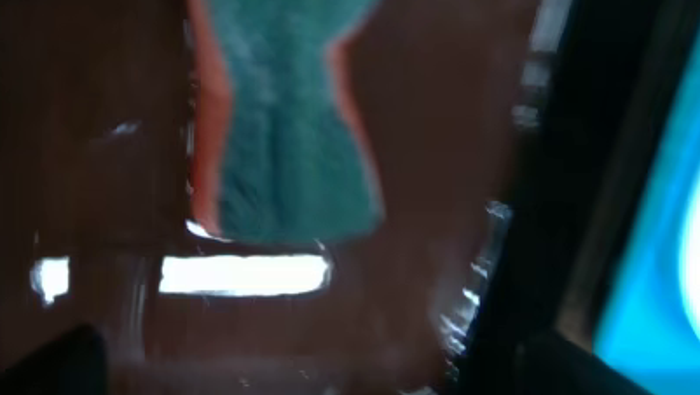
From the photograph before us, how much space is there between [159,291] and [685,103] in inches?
7.70

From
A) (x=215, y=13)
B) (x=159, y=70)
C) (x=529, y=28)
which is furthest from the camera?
(x=529, y=28)

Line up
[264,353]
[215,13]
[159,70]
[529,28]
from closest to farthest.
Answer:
1. [215,13]
2. [159,70]
3. [529,28]
4. [264,353]

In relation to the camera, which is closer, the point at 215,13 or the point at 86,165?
the point at 215,13

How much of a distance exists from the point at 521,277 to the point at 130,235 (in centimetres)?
13.2

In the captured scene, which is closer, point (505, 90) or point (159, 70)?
point (159, 70)

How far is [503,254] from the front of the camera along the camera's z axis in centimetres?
21.1

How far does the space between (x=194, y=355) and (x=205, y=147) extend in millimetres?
83

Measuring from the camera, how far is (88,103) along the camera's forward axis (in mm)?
152

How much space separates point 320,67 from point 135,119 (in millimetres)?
56

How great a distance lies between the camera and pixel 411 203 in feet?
0.64

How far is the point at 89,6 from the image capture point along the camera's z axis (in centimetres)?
14.1

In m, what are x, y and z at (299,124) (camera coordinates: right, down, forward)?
(-0.014, -0.020, 0.152)

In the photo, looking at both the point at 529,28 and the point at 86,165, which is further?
the point at 529,28

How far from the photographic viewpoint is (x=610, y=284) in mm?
239

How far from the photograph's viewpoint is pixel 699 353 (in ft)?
0.92

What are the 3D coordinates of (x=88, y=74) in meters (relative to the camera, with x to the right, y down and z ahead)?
(-0.072, -0.034, 0.149)

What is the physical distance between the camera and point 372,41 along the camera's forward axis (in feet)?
0.55

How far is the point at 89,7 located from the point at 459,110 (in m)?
0.12

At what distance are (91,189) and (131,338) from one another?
0.180 feet

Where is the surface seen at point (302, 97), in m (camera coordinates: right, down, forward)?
(-0.013, -0.027, 0.149)

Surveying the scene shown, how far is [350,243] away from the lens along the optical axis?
0.643ft

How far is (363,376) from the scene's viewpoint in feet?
0.73
